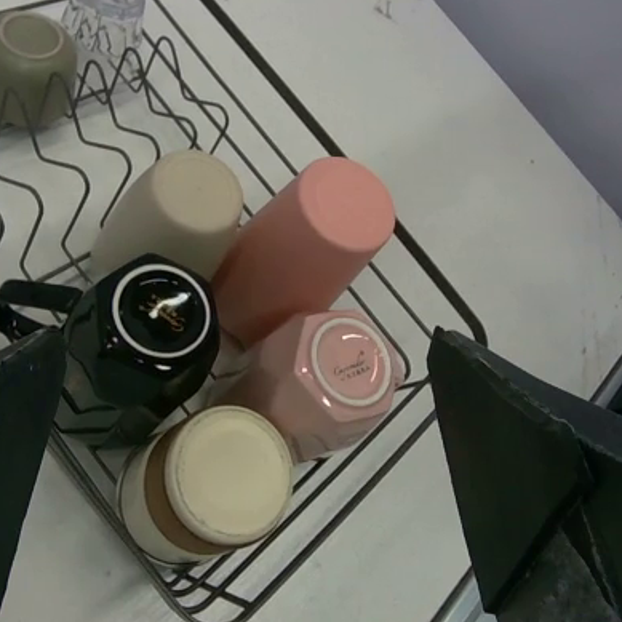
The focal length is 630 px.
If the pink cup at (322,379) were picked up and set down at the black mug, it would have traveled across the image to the left.
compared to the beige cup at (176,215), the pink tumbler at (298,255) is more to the right in this shot.
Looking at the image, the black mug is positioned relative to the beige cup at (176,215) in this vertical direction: down.
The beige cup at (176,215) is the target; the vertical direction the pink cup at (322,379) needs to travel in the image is up.
